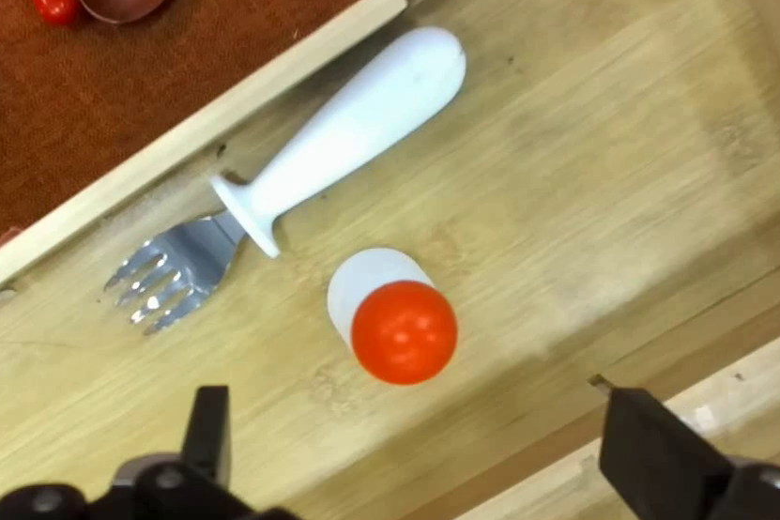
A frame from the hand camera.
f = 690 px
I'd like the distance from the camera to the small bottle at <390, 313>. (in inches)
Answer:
Close to 7.1 inches.
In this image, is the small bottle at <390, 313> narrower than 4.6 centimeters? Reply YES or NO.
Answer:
YES
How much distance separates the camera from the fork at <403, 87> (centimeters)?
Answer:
It's 20.3 centimeters away.
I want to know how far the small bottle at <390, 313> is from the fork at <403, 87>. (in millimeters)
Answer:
About 71 millimeters apart.
